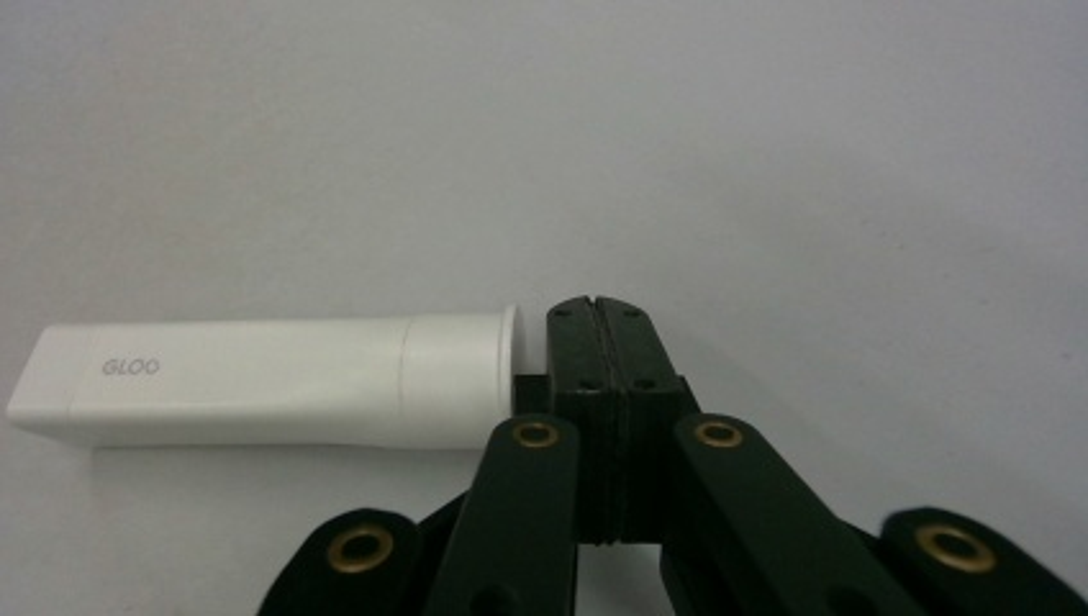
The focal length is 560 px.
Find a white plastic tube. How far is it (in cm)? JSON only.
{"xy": [368, 381], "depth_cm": 10.3}
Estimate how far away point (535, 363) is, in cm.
9.8
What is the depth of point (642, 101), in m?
0.15
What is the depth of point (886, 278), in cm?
12.2
